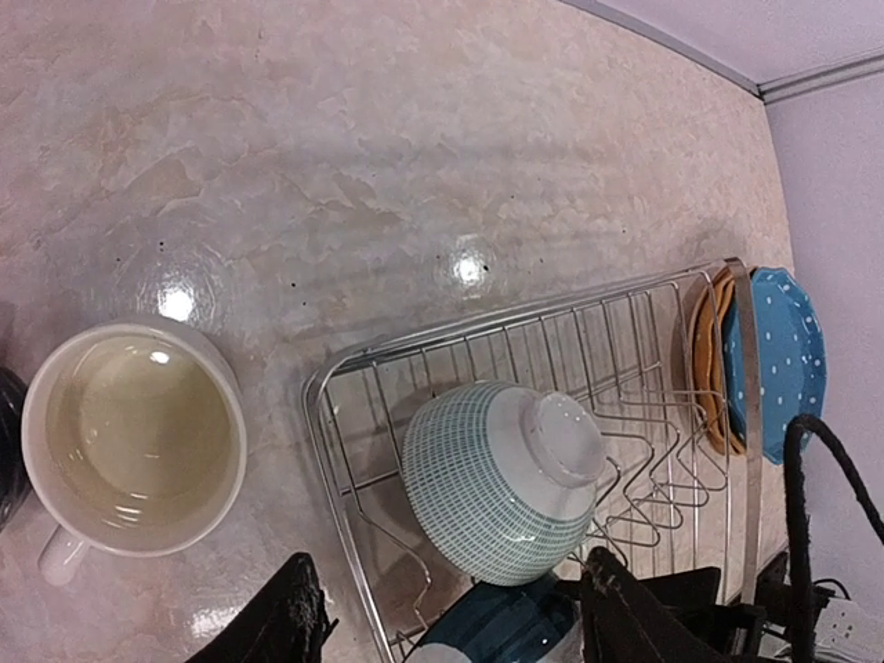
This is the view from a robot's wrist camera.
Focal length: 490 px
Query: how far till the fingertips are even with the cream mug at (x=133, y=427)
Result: 0.111 m forward.
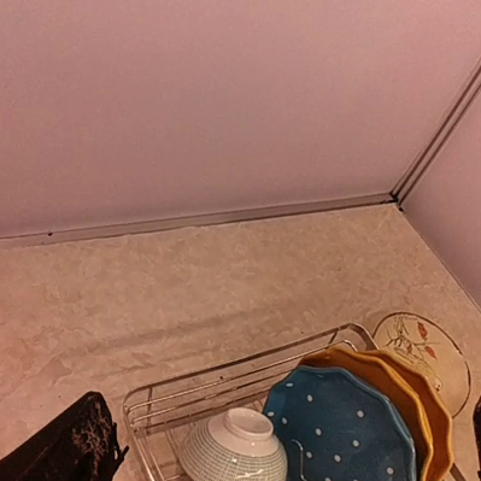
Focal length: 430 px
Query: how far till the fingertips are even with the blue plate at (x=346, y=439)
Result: 0.168 m forward.
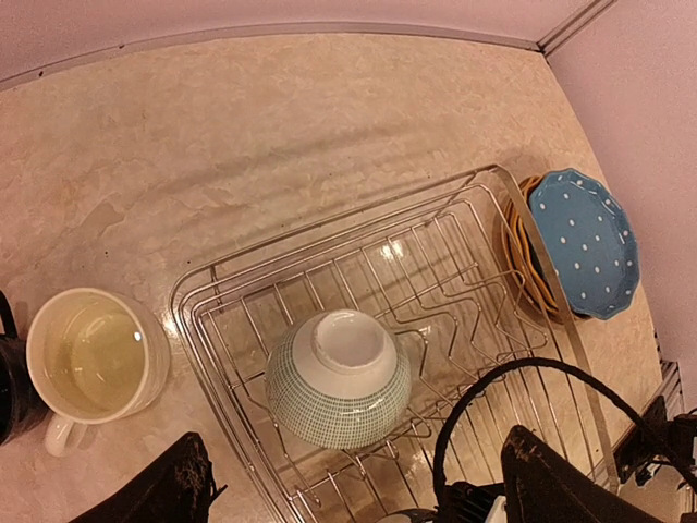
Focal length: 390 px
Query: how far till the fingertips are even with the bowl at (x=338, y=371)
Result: 0.117 m forward.
